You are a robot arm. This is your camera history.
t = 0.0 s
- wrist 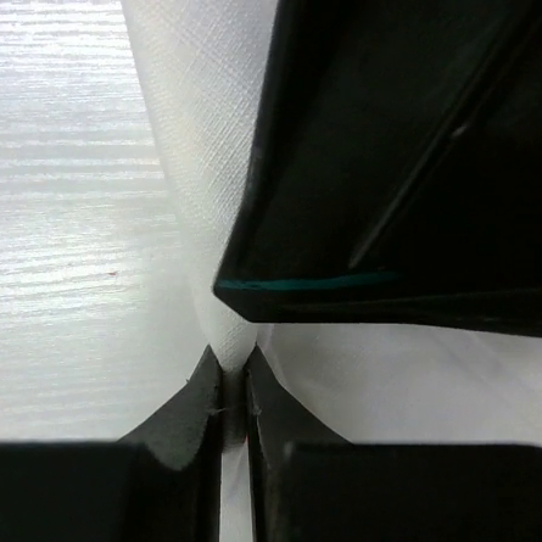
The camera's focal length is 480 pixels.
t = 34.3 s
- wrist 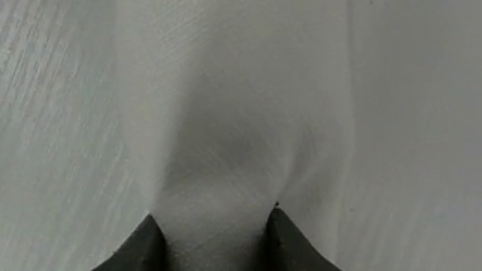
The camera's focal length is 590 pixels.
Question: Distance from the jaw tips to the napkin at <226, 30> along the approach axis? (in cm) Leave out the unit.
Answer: 1.7

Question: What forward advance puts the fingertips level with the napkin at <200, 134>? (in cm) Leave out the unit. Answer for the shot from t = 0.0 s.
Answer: 3.5

